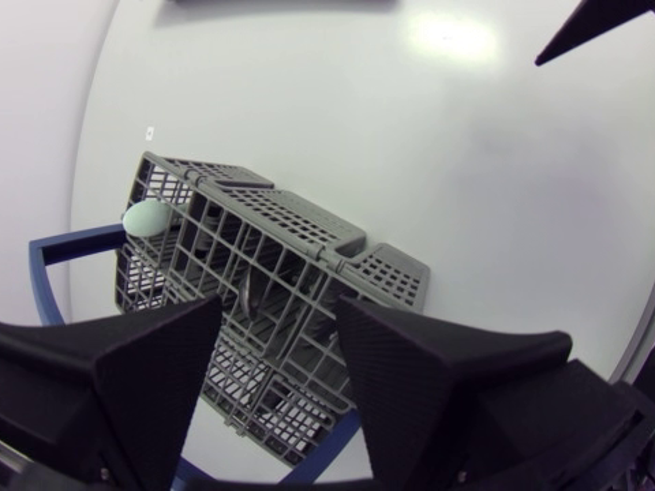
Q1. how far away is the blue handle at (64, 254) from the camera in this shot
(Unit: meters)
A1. About 0.153 m.

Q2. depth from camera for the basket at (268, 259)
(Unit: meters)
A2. About 0.168 m.

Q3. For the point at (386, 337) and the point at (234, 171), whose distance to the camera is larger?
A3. The point at (234, 171).

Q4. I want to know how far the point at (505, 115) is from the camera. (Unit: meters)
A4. About 0.204 m.

